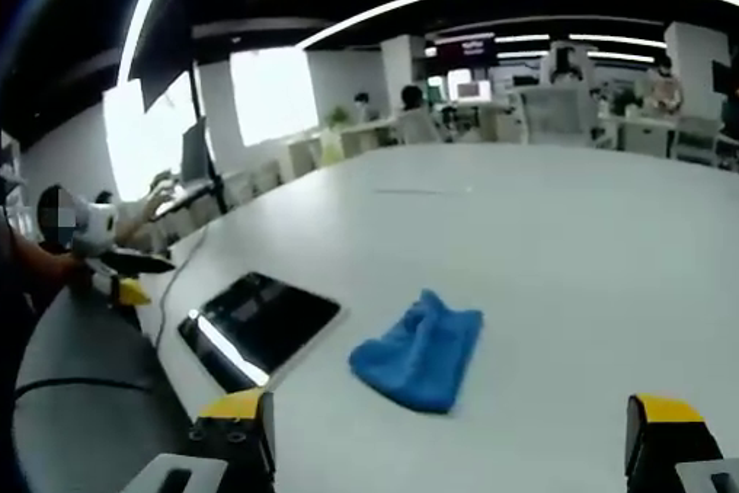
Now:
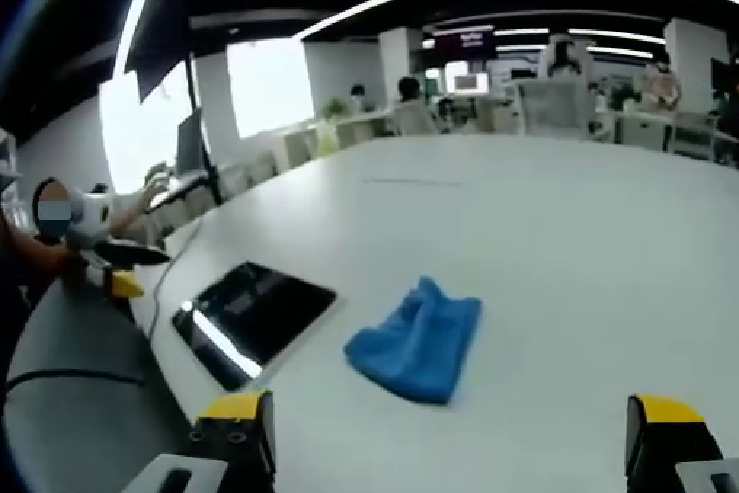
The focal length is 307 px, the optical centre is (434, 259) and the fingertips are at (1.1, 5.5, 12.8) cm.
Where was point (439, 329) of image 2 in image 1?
[441, 341]
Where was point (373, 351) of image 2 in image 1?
[376, 362]
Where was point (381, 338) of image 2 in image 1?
[384, 349]
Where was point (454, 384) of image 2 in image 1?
[455, 394]
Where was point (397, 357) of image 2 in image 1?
[400, 367]
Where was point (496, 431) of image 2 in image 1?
[496, 439]
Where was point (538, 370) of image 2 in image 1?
[538, 379]
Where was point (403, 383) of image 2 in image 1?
[405, 393]
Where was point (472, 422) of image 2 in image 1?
[473, 431]
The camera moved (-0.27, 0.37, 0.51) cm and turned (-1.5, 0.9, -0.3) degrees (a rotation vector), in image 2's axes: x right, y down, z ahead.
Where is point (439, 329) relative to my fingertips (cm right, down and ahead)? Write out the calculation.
Same point in image 1: (441, 341)
Lens distortion: small
Corrected for the turn = (441, 341) rotated by (1.5, -0.9, 0.3) degrees = (436, 332)
Disparity in x = 436 - 439 = -3 px, too small to triangulate
Depth by eye ≈ 24.6 cm
Right of the camera = (x - centre x) * depth / focal length = (439 - 434) * 24.6 / 307 = 0.4 cm
Down from the camera = (y - centre y) * depth / focal length = (329 - 259) * 24.6 / 307 = 5.6 cm
Offset = (right, down, depth) - fingertips = (0.4, 5.6, 24.6) - (1.1, 5.5, 12.8) = (-0.7, 0.1, 11.8) cm
If I closed now, would that point be between the fingertips? no
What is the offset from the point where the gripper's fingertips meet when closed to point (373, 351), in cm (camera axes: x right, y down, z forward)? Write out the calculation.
Same point in image 1: (376, 362)
Lens distortion: small
Corrected for the turn = (376, 362) rotated by (1.5, -0.9, 0.3) degrees = (371, 353)
Disparity in x = 371 - 373 = -2 px, too small to triangulate
Depth by eye ≈ 23.3 cm
Right of the camera ≈ -4.9 cm
Down from the camera ≈ 7.3 cm
Offset = (right, down, depth) - fingertips = (-4.9, 7.3, 23.3) - (1.1, 5.5, 12.8) = (-6.0, 1.8, 10.5) cm
If I closed now, would that point be between the fingertips? no
